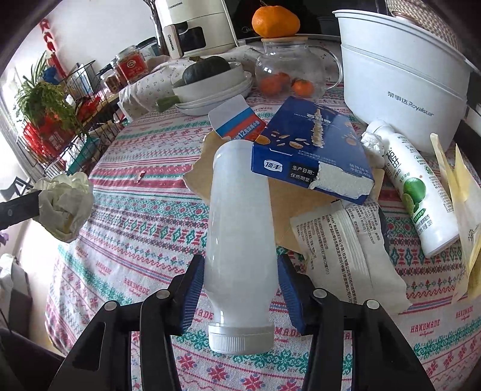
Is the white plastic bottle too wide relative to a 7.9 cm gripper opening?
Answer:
nope
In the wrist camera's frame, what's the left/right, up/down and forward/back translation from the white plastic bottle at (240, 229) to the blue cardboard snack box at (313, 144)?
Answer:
right 5.3 cm / up 6.0 cm / forward 1.0 cm
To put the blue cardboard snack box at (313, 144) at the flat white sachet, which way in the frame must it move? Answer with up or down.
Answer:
down
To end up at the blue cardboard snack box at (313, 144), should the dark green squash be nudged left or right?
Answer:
right
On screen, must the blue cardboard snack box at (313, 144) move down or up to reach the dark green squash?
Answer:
up
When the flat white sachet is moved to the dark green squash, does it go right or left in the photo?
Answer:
left
